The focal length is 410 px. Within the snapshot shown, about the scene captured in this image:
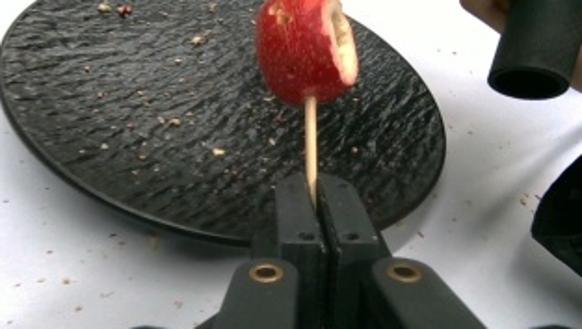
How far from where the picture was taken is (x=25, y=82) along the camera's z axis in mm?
153

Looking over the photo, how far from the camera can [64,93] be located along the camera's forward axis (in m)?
0.161

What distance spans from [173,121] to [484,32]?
1.076ft

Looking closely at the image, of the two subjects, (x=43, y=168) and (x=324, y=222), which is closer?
(x=324, y=222)

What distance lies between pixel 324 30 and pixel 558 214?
0.133 meters

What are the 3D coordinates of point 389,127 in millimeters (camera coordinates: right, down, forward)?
(50, -19, 210)

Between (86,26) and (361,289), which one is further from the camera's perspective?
(86,26)

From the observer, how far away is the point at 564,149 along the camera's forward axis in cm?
27.4

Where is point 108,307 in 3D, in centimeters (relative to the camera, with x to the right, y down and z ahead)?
(-5.8, 4.6, 12.3)

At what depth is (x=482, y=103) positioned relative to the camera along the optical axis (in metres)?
0.290

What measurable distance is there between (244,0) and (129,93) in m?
0.118

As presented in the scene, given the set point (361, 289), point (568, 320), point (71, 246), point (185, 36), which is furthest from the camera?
point (185, 36)

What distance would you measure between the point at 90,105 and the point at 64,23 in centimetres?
5.7

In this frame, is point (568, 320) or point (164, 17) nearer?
point (568, 320)

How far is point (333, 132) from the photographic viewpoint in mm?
202

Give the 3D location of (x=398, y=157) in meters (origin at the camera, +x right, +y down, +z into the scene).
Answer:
(0.050, -0.003, 0.191)

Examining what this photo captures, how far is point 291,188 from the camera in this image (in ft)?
0.324

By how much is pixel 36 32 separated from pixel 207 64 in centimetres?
8.0

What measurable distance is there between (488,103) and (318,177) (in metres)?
0.235

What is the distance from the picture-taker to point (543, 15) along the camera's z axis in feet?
0.430

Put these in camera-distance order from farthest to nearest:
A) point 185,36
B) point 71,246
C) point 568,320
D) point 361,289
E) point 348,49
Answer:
point 185,36, point 568,320, point 71,246, point 348,49, point 361,289

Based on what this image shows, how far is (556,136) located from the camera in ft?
0.930

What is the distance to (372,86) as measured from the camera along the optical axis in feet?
0.772
